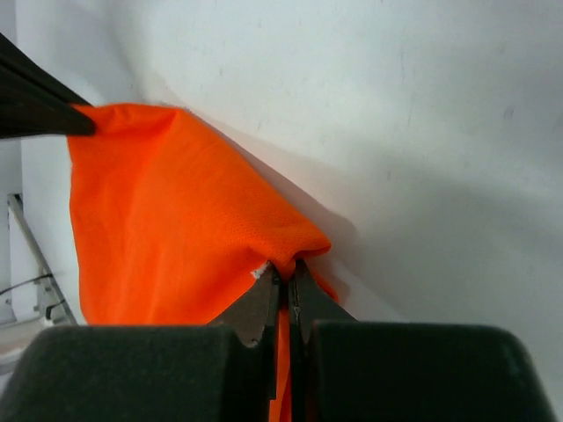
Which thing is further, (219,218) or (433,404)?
(219,218)

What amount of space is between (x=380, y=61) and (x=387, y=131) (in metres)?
0.027

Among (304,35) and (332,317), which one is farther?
(304,35)

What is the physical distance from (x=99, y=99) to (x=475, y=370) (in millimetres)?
367

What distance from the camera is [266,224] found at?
151 millimetres

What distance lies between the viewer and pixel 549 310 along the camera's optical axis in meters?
0.106

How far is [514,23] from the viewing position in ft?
0.337

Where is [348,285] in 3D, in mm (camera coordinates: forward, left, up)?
(156, -28, -32)

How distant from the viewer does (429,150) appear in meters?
0.124

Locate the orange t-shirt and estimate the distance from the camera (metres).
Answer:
[177, 221], 0.196 metres

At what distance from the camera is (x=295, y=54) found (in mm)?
159

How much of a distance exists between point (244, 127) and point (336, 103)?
6.1cm

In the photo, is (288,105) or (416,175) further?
(288,105)

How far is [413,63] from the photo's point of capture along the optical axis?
0.124m

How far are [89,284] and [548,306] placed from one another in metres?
0.299

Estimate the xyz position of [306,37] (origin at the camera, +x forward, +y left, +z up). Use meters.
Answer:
(0.154, -0.009, 0.079)

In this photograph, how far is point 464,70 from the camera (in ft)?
0.372

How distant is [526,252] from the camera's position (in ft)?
0.354
